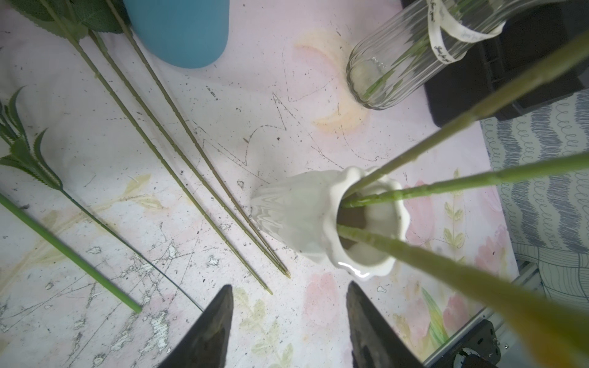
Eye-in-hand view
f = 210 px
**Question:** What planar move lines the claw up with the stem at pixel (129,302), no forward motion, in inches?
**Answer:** Left 6.3 in, down 4.2 in

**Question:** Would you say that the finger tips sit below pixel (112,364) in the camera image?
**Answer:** No

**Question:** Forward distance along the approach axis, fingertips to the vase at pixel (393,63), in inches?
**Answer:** 8.9 in

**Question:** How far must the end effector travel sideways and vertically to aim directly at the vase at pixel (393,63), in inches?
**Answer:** Right 5.0 in, up 3.6 in

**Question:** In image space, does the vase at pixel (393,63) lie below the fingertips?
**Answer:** No

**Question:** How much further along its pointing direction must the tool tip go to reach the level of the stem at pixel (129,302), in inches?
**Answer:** 2.7 in

